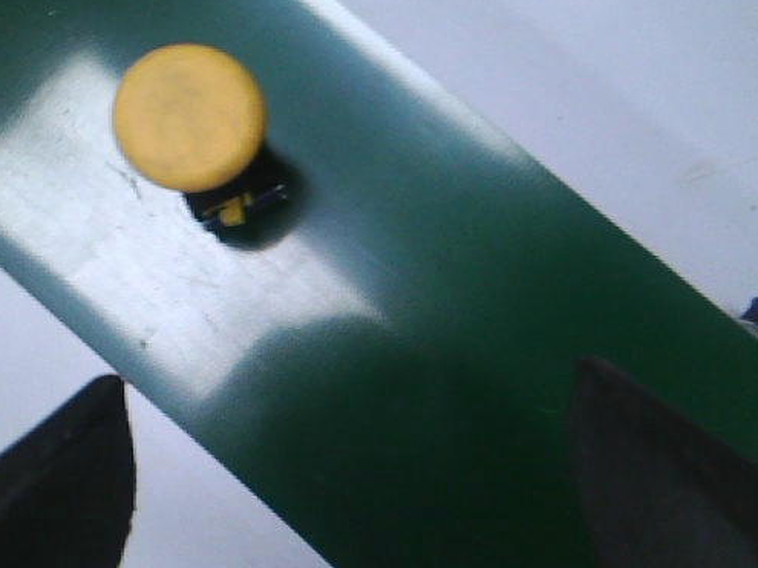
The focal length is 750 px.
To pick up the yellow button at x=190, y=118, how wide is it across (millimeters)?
Somewhere near 37 millimeters.
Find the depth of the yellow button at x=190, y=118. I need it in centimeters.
Approximately 18.6 centimeters.
